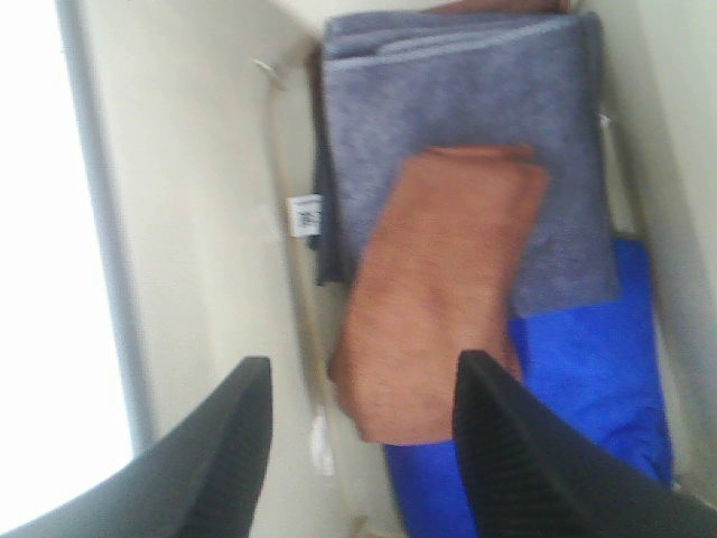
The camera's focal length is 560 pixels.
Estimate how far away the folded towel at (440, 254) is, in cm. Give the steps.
Actual span: about 17.5 cm
Edge pixels: (415, 444), (455, 148)
Span in pixels = sqrt((455 - 415)^2 + (444 - 148)^2) = 299 px
Depth = focal length * actual span / span in pixels = 560 * 17.5 / 299 = 32.8 cm
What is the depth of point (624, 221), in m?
0.369
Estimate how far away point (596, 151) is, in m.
0.338
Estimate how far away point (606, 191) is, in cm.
33.8
